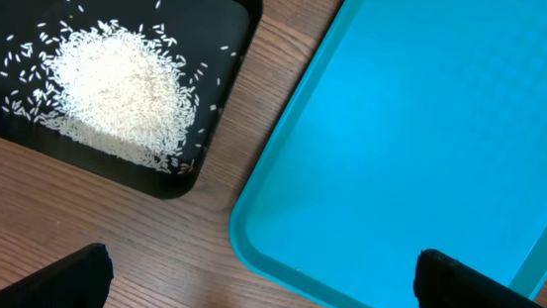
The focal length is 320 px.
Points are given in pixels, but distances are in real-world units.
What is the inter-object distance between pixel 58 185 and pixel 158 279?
0.129 metres

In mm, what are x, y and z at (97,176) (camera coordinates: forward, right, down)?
(294, -164, 21)

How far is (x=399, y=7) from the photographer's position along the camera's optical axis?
28.8 centimetres

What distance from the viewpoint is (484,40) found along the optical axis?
0.979ft

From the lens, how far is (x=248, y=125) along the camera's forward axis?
297 millimetres

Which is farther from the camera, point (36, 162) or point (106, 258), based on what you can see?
point (36, 162)

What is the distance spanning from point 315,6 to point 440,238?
0.834 ft

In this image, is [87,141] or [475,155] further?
[475,155]

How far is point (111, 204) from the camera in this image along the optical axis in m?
0.297

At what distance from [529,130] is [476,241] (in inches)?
4.71

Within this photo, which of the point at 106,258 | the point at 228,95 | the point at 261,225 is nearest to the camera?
the point at 106,258

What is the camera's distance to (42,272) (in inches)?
2.78

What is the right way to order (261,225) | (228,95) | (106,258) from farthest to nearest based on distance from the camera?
(261,225) → (228,95) → (106,258)

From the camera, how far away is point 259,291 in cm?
32.0

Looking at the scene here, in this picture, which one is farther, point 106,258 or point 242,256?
point 242,256

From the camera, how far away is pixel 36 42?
271mm

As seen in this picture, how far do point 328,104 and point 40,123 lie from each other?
26.2 cm

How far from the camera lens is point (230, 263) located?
0.314m

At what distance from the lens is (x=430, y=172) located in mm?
313

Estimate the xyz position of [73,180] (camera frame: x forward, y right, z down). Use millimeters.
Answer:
(291, -185, 25)

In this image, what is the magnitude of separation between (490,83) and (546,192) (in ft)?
0.414

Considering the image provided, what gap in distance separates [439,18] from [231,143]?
0.221m

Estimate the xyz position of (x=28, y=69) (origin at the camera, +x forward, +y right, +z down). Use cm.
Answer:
(27.4, -21.7, -7.4)
